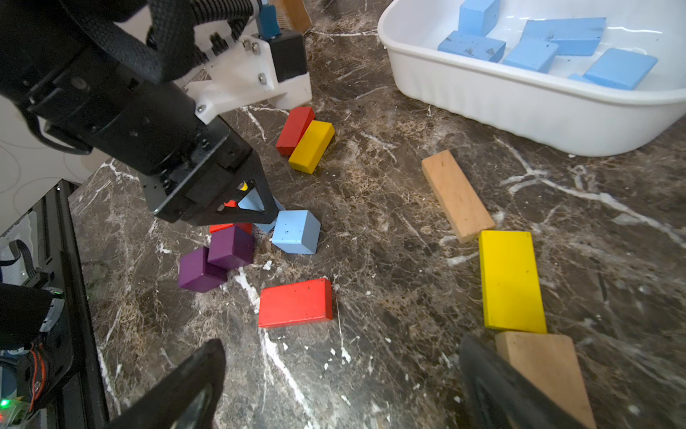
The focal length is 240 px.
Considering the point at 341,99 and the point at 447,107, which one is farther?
the point at 341,99

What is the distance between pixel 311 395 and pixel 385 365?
0.06 meters

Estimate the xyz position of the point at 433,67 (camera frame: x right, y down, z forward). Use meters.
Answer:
(0.079, -0.117, 0.207)

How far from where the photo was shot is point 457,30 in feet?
0.96

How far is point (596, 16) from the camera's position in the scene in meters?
0.23

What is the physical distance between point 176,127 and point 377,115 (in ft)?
0.66

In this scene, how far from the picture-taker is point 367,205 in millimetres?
231

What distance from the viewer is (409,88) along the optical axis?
0.823 ft

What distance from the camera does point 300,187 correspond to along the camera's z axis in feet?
0.88

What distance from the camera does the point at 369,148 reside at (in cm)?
26.0

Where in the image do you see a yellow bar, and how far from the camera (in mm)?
[511,280], 155 mm

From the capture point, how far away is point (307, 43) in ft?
1.30

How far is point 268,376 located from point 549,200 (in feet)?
0.83

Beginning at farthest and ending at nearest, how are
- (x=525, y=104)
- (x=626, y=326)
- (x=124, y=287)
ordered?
1. (x=124, y=287)
2. (x=525, y=104)
3. (x=626, y=326)

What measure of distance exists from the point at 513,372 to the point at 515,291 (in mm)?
98

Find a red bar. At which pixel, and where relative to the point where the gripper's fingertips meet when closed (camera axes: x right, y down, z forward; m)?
(296, 303), offset (-0.037, 0.018, 0.099)

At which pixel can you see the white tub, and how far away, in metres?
[482, 93], 0.193 metres

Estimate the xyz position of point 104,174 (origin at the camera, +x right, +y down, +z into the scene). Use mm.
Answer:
(-427, -65, 432)

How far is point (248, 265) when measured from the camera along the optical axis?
0.800ft

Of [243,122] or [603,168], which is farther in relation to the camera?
[243,122]
